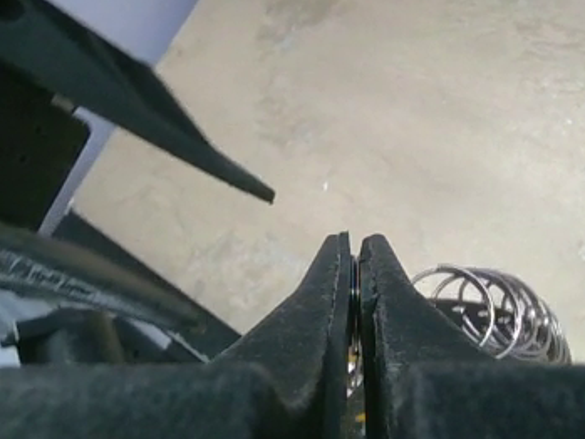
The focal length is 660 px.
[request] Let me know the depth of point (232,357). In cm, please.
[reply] Approximately 8.3 centimetres.
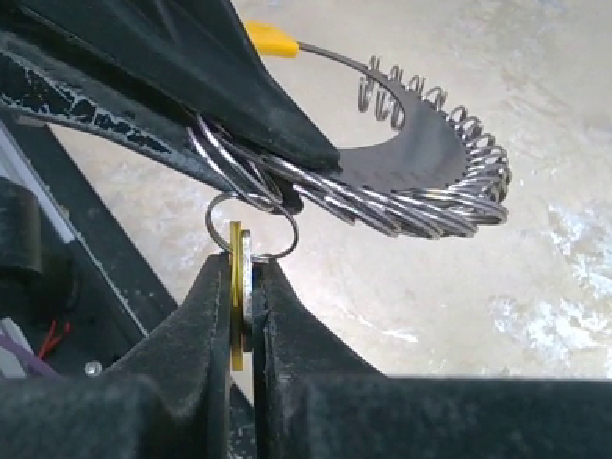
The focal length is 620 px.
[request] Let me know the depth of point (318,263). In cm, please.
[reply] Approximately 49.6 centimetres.
